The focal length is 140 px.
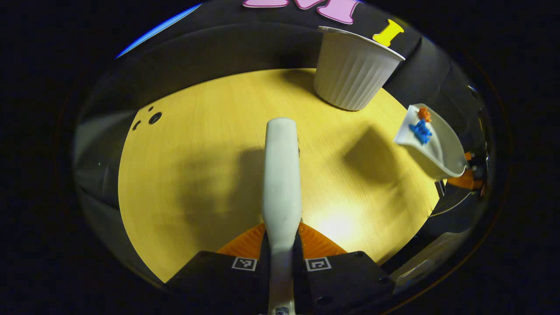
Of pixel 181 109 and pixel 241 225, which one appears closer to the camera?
pixel 241 225

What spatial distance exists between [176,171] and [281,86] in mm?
332

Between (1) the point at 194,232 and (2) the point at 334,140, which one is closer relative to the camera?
(1) the point at 194,232

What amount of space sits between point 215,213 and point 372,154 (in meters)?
0.32

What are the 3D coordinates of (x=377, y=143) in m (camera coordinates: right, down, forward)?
(0.225, -0.043, 0.262)

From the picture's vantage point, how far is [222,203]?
188 millimetres

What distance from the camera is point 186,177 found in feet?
0.66

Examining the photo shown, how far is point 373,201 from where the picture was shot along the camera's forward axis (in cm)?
20.6

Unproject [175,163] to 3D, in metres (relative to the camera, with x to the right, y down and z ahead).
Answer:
(-0.193, 0.007, 0.208)

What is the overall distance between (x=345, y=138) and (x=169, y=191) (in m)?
0.35

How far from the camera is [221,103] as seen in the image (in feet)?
0.93

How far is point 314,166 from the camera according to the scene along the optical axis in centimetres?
22.7

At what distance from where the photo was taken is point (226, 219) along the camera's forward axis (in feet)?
0.58

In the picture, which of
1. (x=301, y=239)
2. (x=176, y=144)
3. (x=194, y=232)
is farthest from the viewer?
(x=176, y=144)

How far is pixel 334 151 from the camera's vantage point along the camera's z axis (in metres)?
0.24

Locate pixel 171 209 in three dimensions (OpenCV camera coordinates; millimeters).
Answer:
(-183, 95, 171)

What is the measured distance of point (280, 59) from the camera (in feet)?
1.05

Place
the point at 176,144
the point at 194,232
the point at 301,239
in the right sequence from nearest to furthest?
the point at 301,239, the point at 194,232, the point at 176,144

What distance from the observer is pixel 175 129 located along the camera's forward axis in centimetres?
24.1

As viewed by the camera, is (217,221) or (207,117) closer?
(217,221)

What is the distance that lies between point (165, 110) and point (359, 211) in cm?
52.6

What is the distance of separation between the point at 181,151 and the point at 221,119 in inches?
4.33

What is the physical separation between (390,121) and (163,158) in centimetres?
58.9
